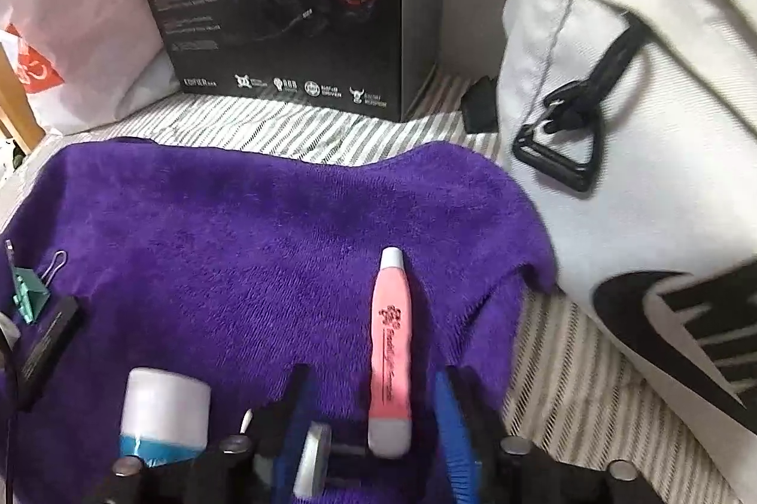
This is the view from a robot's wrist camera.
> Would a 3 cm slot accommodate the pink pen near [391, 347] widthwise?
Yes
